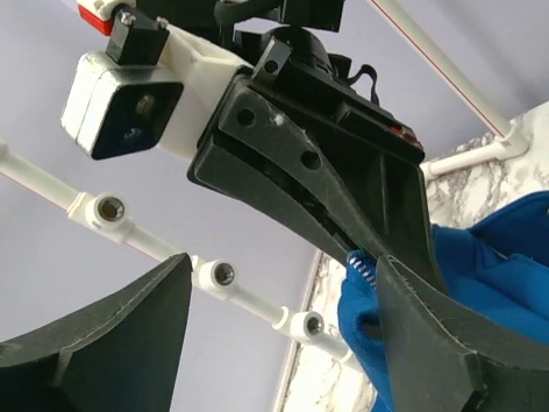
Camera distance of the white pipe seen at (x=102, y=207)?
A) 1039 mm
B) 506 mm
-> B) 506 mm
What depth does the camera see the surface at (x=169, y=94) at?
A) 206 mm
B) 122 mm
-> A) 206 mm
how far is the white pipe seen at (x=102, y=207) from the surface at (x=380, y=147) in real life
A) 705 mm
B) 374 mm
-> B) 374 mm
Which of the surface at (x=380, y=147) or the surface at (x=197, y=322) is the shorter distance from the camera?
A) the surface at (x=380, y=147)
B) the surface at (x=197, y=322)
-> A) the surface at (x=380, y=147)
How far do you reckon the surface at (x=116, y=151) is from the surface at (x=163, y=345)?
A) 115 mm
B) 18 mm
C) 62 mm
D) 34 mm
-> A) 115 mm
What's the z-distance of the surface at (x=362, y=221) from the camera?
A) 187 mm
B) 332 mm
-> A) 187 mm
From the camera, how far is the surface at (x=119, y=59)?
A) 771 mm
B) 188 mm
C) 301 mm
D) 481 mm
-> B) 188 mm
